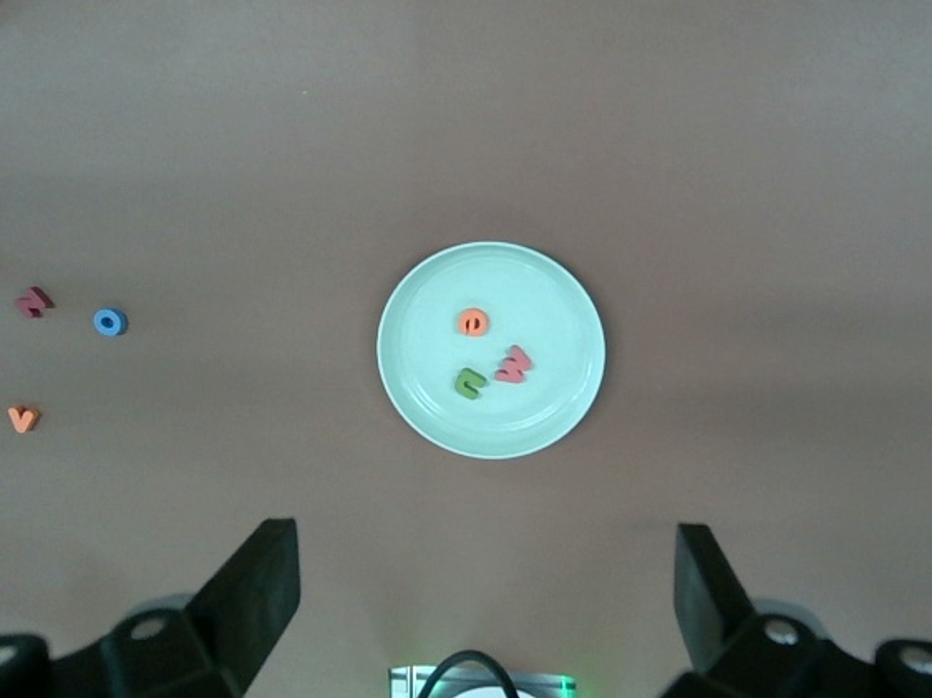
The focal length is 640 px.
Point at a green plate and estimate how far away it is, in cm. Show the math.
Location: (423, 400)
Edge pixels: (377, 350), (606, 350)
Size in the image = 606 − 377 = 229 px
Real size ≈ 19.9 cm
Depth = focal length × real size / size in the image = 640 × 19.9 / 229 = 55.6 cm
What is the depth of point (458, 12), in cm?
51.4
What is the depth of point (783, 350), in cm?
57.4
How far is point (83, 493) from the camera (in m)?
0.629
